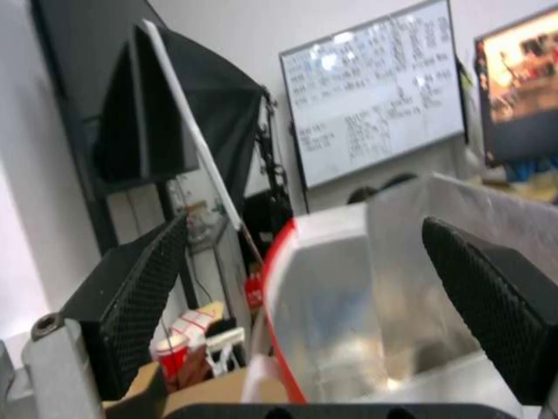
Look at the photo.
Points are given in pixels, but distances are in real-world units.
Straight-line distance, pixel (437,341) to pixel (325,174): 2.02 m.
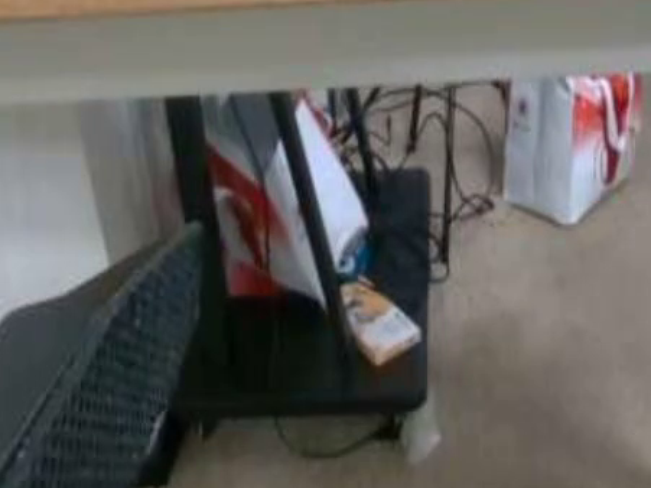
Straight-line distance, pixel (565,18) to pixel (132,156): 1.00 m.
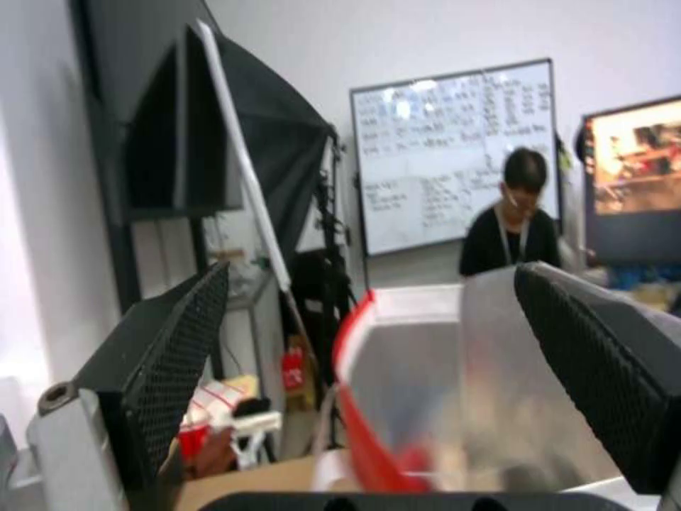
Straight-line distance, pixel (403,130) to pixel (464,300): 2.04 m.
